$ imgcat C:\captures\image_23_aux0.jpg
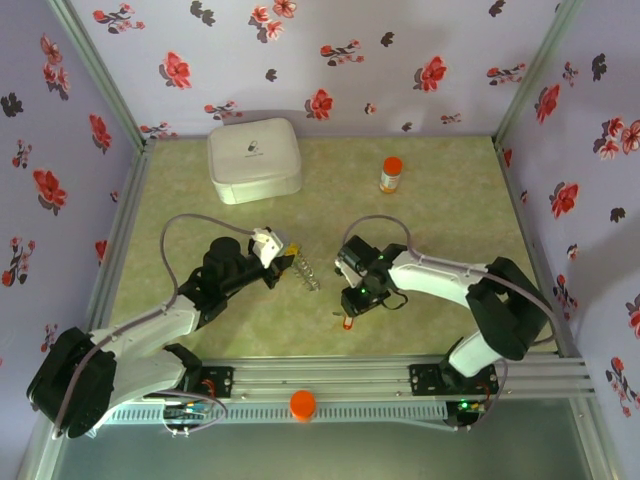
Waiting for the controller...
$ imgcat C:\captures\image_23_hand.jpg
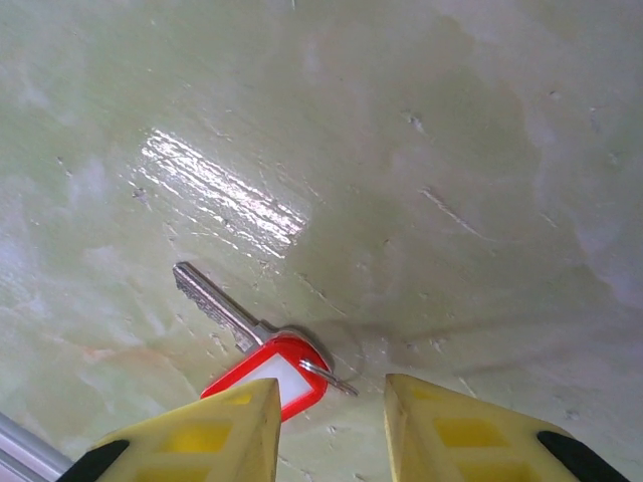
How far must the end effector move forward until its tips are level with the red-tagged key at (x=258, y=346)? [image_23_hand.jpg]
1.9 cm
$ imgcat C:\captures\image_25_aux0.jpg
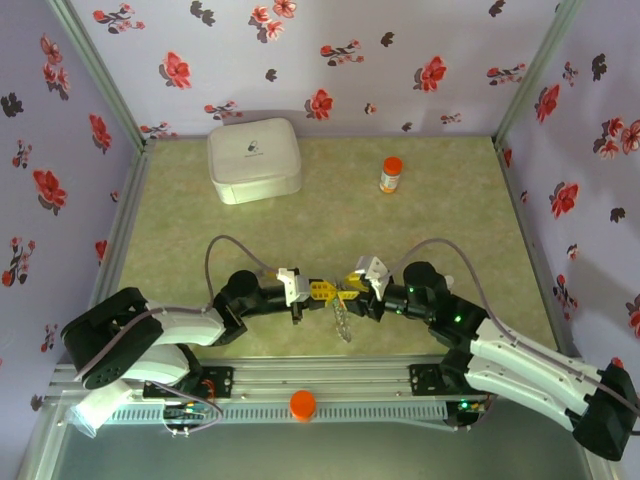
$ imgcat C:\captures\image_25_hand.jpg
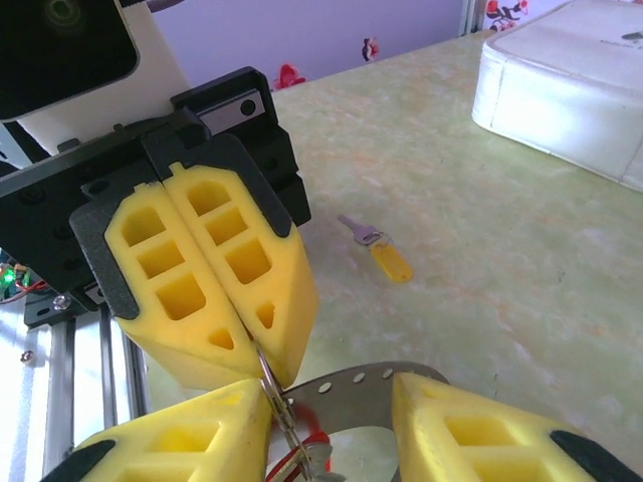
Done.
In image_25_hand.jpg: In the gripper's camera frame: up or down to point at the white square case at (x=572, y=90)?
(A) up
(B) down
(A)
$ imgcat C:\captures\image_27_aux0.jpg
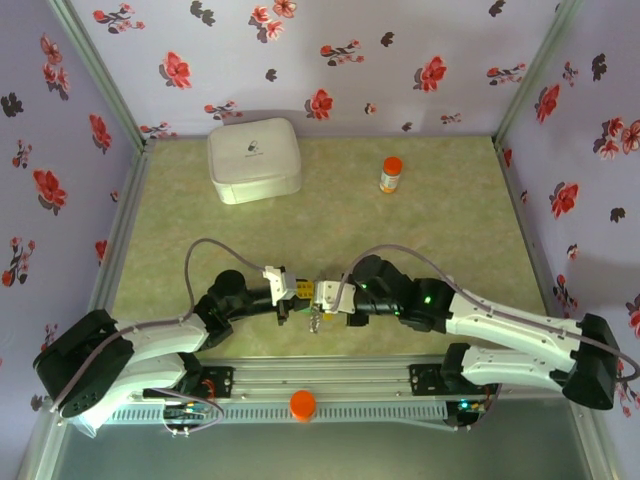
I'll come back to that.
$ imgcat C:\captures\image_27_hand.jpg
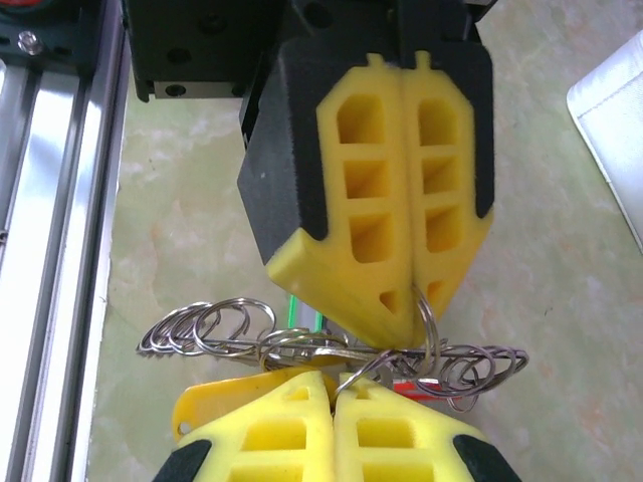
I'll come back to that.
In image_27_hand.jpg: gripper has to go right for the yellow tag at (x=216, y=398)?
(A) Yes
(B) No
(B)
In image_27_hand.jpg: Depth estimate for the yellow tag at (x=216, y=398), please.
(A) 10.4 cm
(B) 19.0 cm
(A)
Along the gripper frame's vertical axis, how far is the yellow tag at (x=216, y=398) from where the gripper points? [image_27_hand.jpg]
Down 1.0 cm
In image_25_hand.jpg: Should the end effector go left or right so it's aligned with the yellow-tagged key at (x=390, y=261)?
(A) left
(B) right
(B)
